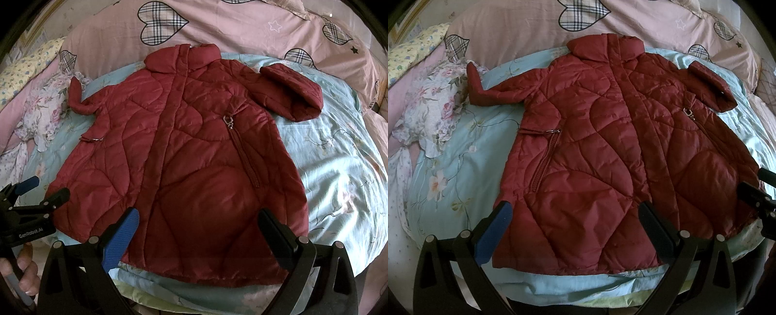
Give the depth of the dark red quilted jacket at (184, 157) relative to the camera. Use mm.
The dark red quilted jacket at (184, 157) lies at roughly 253 mm from the camera.
What depth would a depth sensor at the camera report for pixel (98, 141)? Use mm.
The camera depth at pixel (98, 141) is 322 mm.
Which is farther away in this picture, pixel (155, 95) or pixel (268, 180)?
Checking pixel (155, 95) against pixel (268, 180), the farther from the camera turns out to be pixel (155, 95).
Which has more distance from the camera: pixel (100, 187) or pixel (285, 112)?
Ranking pixel (285, 112) and pixel (100, 187) by depth, the farther comes out as pixel (285, 112).
Where along the depth axis is pixel (217, 270), counting from the camera? Use mm.
The estimated depth of pixel (217, 270) from the camera is 140 mm.
Let me know the depth of pixel (163, 60). Use mm.
The range from the camera to pixel (163, 60) is 415 mm.
